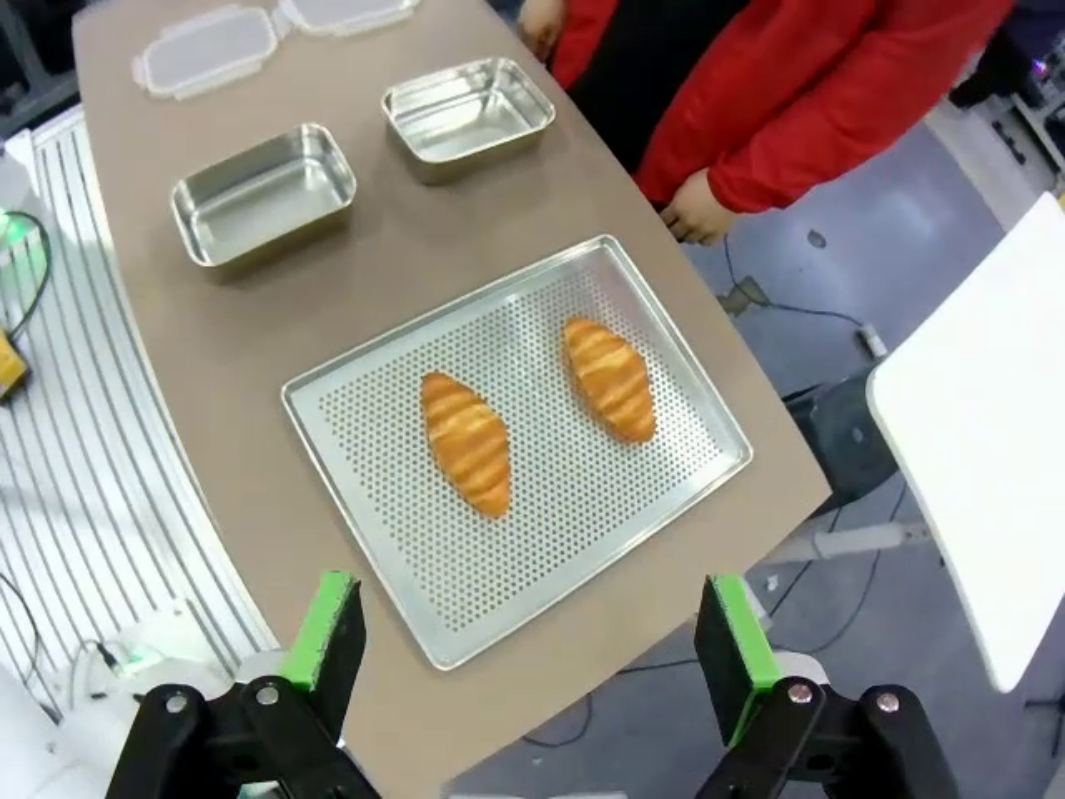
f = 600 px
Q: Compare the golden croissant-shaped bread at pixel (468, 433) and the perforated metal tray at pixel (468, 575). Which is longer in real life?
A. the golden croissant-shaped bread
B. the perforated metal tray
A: B
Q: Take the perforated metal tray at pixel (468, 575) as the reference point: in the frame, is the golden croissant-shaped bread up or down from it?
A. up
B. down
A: A
